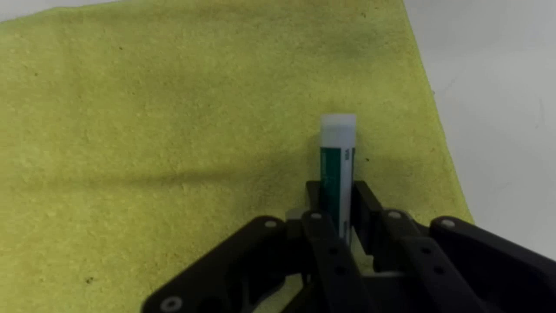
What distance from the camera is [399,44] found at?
0.200 metres

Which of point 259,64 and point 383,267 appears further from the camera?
point 259,64

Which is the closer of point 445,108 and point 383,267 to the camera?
point 383,267

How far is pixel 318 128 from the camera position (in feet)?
0.629

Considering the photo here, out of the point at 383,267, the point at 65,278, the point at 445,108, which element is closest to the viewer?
the point at 383,267

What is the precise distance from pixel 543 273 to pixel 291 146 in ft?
0.412

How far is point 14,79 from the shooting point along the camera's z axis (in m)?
0.190

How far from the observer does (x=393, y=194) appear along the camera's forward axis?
0.190 metres

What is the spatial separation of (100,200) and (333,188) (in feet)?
0.433

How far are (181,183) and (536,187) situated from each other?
215 mm

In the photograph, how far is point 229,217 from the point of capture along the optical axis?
0.184m

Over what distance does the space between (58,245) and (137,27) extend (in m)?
0.135

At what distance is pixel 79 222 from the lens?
181mm

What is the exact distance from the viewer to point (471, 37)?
0.673ft

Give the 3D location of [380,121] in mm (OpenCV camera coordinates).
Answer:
(61, -23, 194)

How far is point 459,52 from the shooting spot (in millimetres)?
204

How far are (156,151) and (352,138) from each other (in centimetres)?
11.1

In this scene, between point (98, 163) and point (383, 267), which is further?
point (98, 163)

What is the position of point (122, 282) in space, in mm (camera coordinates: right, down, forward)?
(-88, 70, 179)

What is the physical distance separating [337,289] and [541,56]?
0.222m

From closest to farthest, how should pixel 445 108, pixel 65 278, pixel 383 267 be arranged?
pixel 383 267 → pixel 65 278 → pixel 445 108

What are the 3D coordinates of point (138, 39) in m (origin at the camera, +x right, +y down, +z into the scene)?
(-0.085, -0.072, 0.193)

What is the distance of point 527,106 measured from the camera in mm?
202
